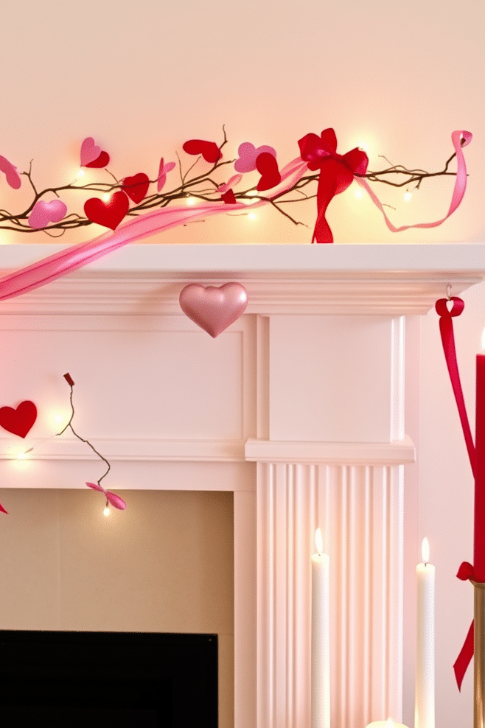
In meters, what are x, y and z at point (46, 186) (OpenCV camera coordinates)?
(-0.28, -0.25, 1.05)

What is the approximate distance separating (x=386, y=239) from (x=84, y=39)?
0.51 meters

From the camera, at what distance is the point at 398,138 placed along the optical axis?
1043 millimetres

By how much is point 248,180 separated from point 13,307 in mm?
363

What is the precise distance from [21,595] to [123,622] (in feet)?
0.47

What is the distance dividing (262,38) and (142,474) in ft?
2.02

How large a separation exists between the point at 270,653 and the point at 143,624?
17 cm

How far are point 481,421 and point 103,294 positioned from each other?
0.45 metres

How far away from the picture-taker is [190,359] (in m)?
0.95

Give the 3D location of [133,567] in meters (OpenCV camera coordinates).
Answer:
(-0.15, 0.27, 1.01)

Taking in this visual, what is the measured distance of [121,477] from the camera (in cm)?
97

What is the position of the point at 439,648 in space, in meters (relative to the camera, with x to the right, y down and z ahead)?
(0.27, 0.39, 1.08)

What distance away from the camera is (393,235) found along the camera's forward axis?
40.8 inches

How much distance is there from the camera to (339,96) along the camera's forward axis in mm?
1041

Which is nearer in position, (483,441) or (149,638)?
(483,441)

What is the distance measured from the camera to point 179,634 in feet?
3.35

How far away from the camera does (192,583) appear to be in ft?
3.33

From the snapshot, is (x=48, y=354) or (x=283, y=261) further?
(x=48, y=354)

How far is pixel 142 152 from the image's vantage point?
3.44 feet

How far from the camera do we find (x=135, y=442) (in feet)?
3.13
